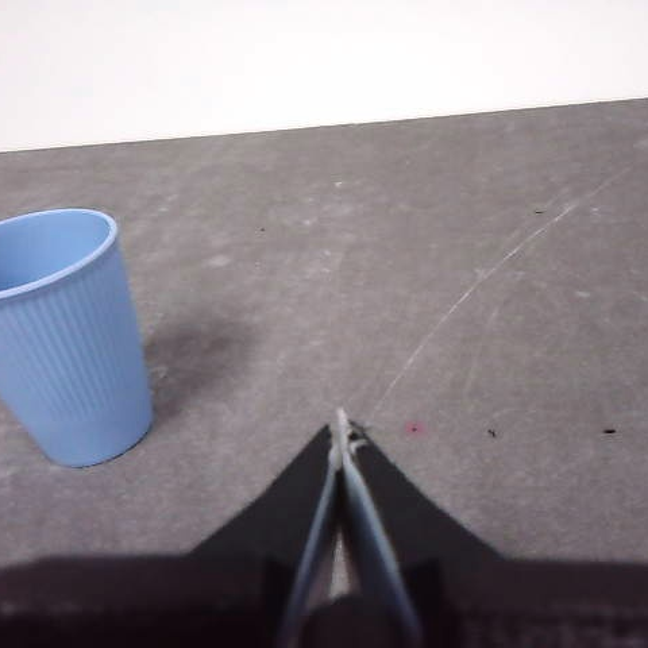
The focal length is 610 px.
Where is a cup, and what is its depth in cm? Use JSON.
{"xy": [29, 290], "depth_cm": 24.4}
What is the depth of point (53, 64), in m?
0.714
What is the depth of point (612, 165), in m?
0.538
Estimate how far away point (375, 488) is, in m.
0.099
